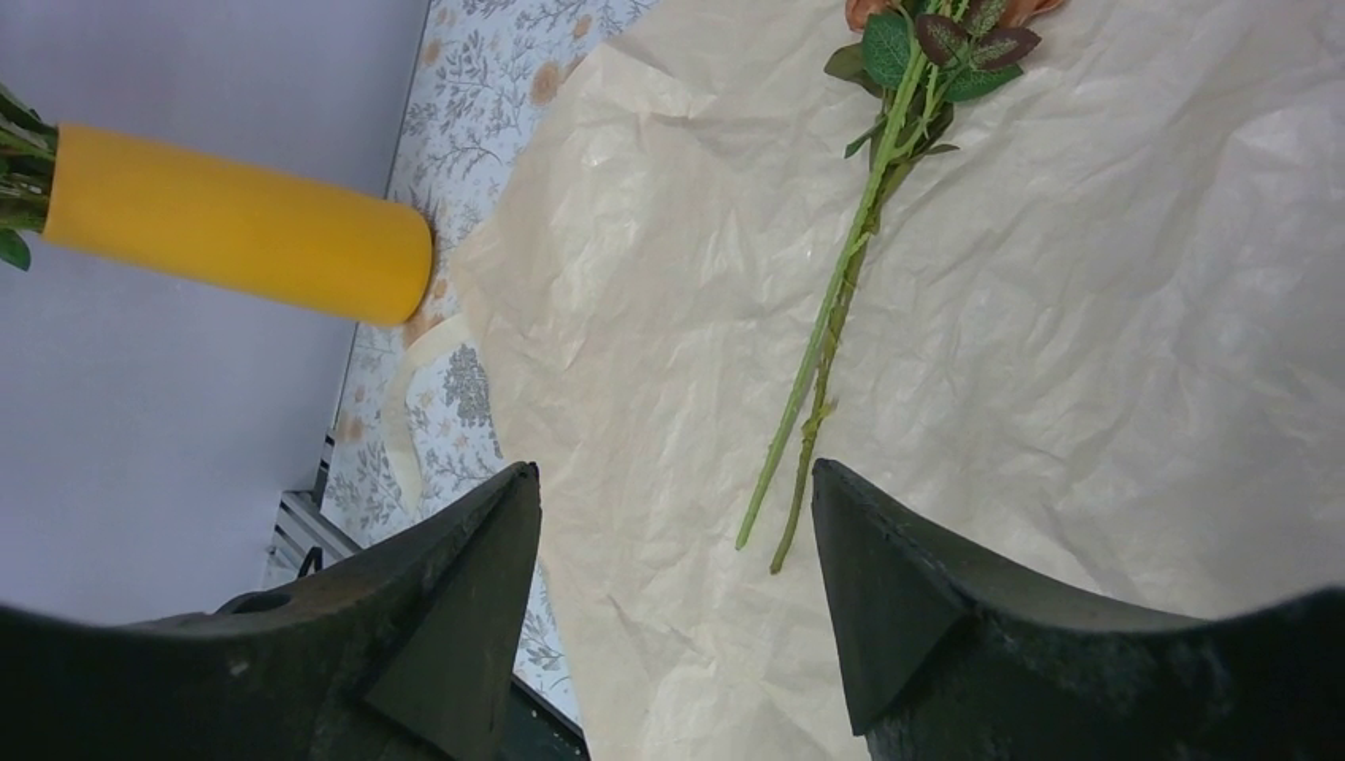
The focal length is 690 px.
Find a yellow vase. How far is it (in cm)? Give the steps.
Location: (278, 237)
Edges: (223, 287), (252, 167)
Size in pixels = sqrt((252 - 223)^2 + (287 - 167)^2) = 123 px
Actual size ≈ 10.2 cm
Distance = focal length * actual size / size in pixels = 690 * 10.2 / 123 = 57.2 cm
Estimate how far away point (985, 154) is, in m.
0.331
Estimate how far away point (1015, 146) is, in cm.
32.3
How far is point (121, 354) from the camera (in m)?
0.683
